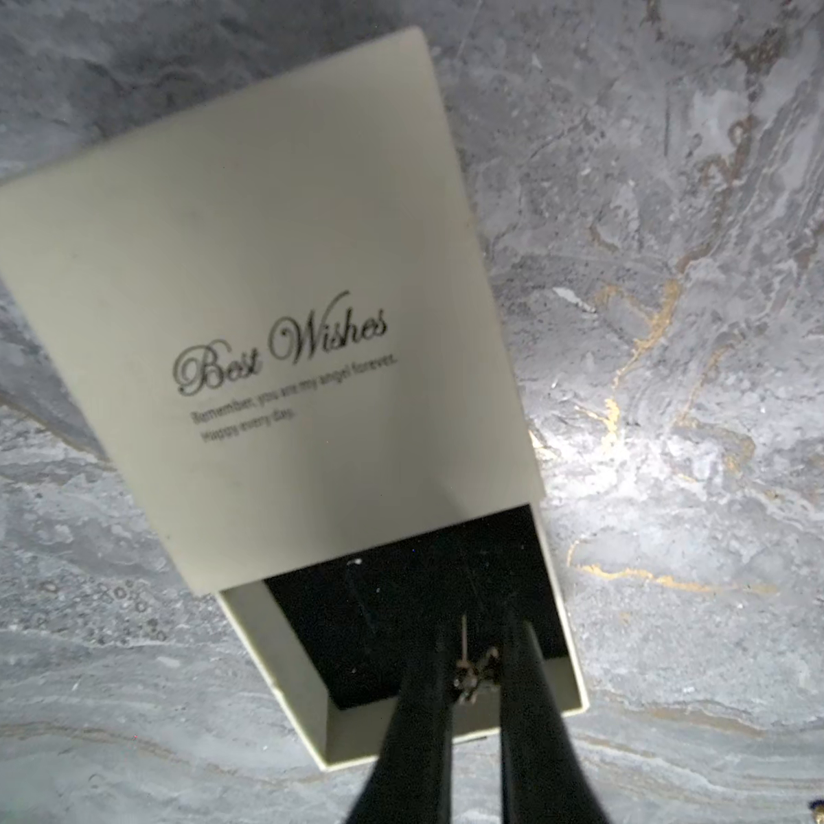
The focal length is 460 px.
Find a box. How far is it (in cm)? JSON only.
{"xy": [239, 264], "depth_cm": 7.7}
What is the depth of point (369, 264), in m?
0.078
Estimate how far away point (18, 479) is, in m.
0.131
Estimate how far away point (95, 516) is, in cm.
13.5
